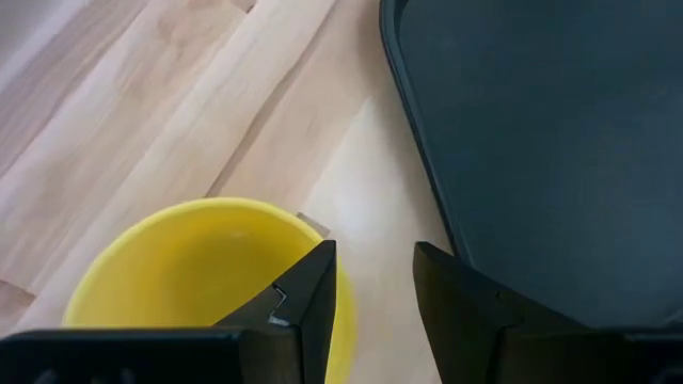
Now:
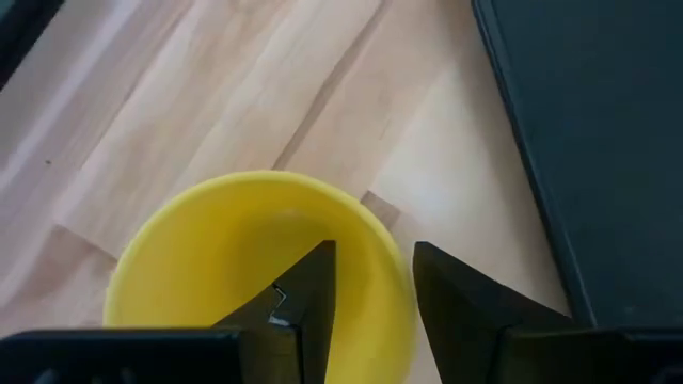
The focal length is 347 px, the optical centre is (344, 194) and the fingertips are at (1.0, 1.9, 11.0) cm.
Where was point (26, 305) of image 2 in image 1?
out of view
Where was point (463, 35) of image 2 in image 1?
[380, 77]
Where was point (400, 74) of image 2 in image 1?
[327, 106]
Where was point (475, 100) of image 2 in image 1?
[390, 131]
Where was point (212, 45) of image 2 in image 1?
[144, 74]
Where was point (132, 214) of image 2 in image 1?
[51, 243]
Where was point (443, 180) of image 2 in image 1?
[366, 200]
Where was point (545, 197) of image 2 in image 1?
[447, 208]
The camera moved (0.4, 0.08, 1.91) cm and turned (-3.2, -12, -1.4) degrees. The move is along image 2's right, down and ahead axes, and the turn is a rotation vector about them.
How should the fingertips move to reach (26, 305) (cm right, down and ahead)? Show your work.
Match in image 1: out of view, so can't triangulate
Estimated depth: about 18.5 cm
Right of the camera: about -17.2 cm
Down from the camera: about 6.0 cm
Offset = (right, down, depth) - fingertips = (-17.2, 6.0, 18.5) - (1.0, 1.9, 11.0) = (-18.2, 4.1, 7.5) cm
If I closed now, would that point be between the fingertips? no
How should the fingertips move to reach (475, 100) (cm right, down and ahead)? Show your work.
Match in image 1: (390, 131)
Lens distortion: small
Without the rotation = (390, 131) rotated by (3.2, 12, 1.4) degrees = (470, 109)
Shift in y = 109 - 100 = 9 px, too small to triangulate
Estimated depth: about 20.6 cm
Right of the camera = (x - centre x) * depth / focal length = (475 - 344) * 20.6 / 347 = 7.8 cm
Down from the camera = (y - centre y) * depth / focal length = (100 - 194) * 20.6 / 347 = -5.6 cm
Offset = (right, down, depth) - fingertips = (7.8, -5.6, 20.6) - (1.0, 1.9, 11.0) = (6.8, -7.5, 9.6) cm
If I closed now, would that point be between the fingertips? no
